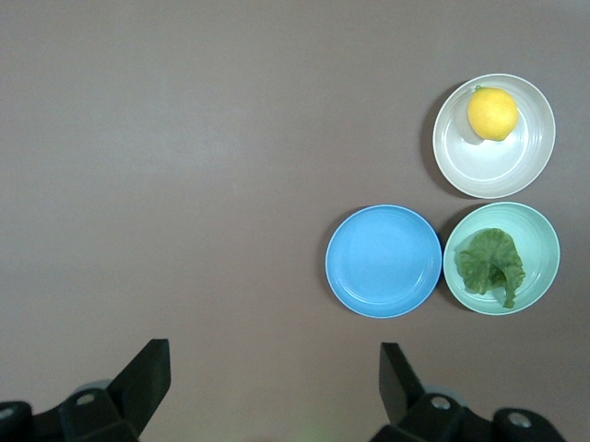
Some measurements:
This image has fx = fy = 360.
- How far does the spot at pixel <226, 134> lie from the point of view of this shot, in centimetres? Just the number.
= 60.2
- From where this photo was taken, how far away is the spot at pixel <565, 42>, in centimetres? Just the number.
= 57.5
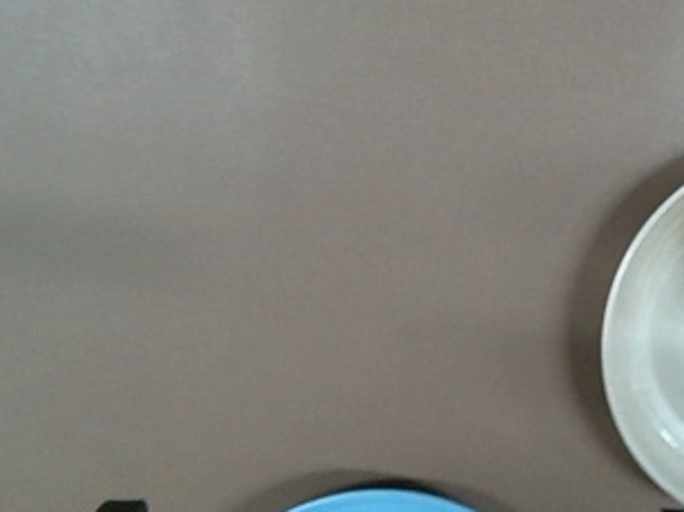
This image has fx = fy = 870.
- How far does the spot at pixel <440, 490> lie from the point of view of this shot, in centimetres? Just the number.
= 45.2
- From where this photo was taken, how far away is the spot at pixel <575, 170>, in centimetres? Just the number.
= 41.8
